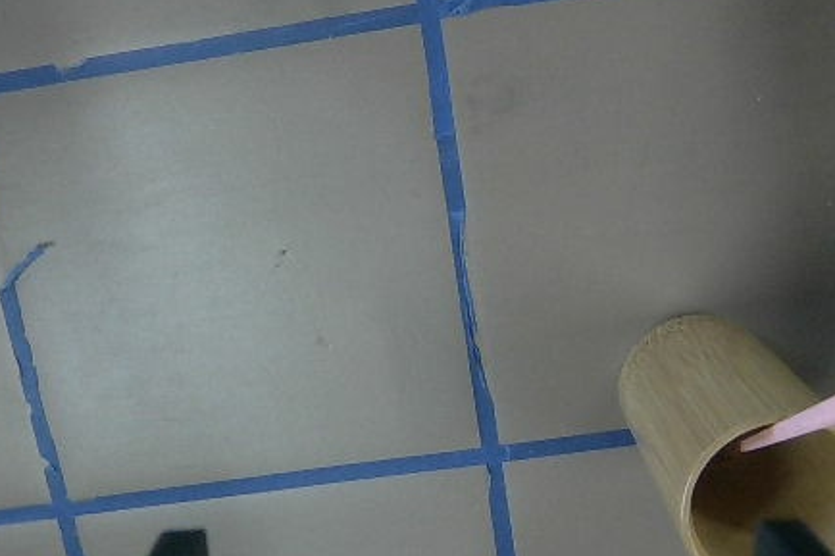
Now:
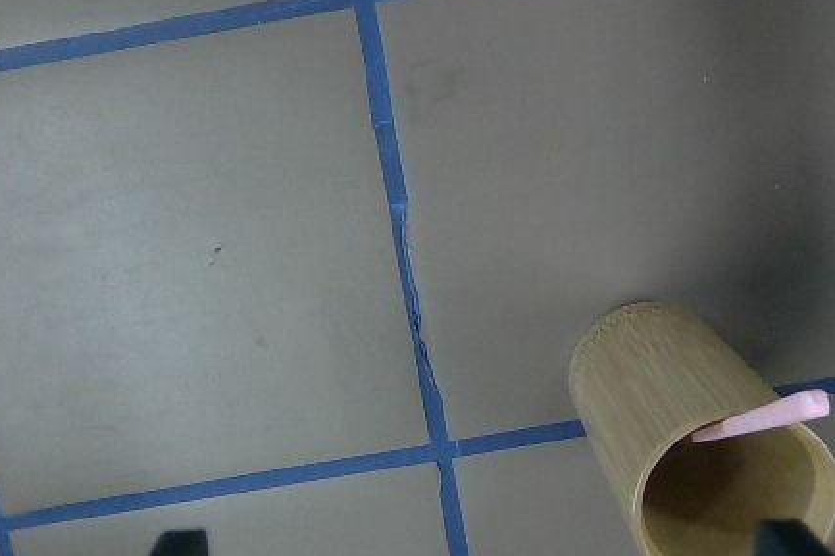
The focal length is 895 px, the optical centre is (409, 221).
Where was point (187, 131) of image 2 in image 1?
[259, 138]
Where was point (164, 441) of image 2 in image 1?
[226, 435]
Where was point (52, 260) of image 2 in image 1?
[128, 258]
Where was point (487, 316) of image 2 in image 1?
[540, 324]
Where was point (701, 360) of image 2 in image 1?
[751, 370]
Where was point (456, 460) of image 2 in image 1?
[507, 464]
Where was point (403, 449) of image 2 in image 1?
[454, 451]
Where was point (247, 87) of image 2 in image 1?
[316, 97]
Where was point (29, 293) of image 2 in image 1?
[105, 288]
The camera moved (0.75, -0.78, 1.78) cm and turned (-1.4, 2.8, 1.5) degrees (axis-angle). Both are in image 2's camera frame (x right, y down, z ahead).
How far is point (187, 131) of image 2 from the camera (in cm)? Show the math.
In image 1: (259, 138)
Lens distortion: small
Without the rotation = (259, 138) rotated by (1.4, -2.8, -1.5) degrees = (211, 120)
Shift in x = 211 - 187 = 24 px
Pixels from centre = 211 - 409 = -198 px
Depth = (focal length * move right - pixels from centre * move ahead) / shift = (895 * 0.75 - (-198) * 1.78) / 24 = (671.25 - (-352.44)) / 24 = 1023.69 / 24 = 42.7 cm
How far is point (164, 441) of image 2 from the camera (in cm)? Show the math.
In image 1: (226, 435)
Lens distortion: small
Without the rotation = (226, 435) rotated by (1.4, -2.8, -1.5) degrees = (187, 420)
Shift in x = 187 - 164 = 23 px
Pixels from centre = 187 - 409 = -222 px
Depth = (focal length * move right - pixels from centre * move ahead) / shift = (895 * 0.75 - (-222) * 1.78) / 23 = (671.25 - (-395.16)) / 23 = 1066.41 / 23 = 46.4 cm
